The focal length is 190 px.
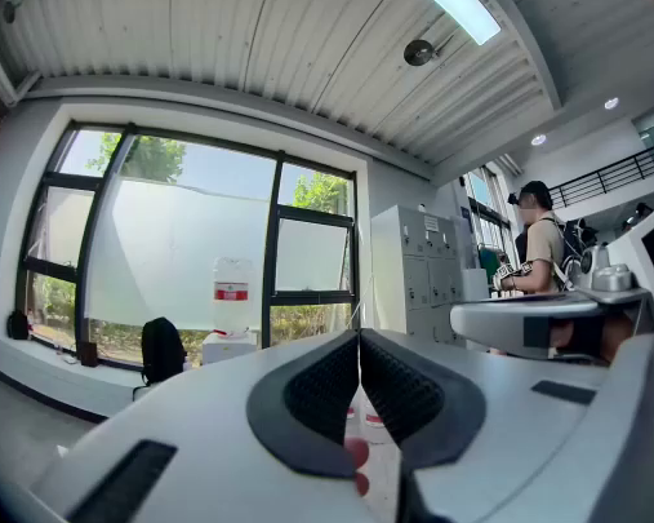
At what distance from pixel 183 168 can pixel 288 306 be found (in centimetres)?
166.8

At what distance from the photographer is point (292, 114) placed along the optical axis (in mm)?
1588

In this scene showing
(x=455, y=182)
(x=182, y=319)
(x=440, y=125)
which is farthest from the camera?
(x=455, y=182)

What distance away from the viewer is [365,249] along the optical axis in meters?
1.979

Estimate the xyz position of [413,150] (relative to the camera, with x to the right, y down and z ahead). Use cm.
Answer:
(112.6, -146.2, 214.7)

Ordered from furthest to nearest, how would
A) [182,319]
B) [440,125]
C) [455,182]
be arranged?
[455,182] > [440,125] > [182,319]

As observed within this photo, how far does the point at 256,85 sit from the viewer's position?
1.340 meters

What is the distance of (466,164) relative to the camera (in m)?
1.927

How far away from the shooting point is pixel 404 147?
212.1 centimetres

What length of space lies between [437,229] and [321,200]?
1.291 metres

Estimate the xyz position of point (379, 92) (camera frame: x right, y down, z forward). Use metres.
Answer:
(0.454, -1.569, 1.362)

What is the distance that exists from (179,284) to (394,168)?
2625 mm

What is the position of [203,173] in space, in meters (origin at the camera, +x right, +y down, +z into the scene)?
(-1.230, -0.807, 1.646)

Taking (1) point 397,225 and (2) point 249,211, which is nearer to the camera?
(1) point 397,225

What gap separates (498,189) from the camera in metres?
4.859

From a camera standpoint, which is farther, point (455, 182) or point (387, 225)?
point (455, 182)

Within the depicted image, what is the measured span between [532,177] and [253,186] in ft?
28.573

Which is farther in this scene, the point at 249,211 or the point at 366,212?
the point at 366,212

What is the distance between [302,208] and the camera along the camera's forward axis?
1.969 meters

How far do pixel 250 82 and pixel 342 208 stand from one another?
1.625 metres

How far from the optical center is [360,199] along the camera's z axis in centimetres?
211.0

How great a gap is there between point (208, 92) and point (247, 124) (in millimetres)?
489

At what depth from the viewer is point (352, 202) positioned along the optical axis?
86.51 inches
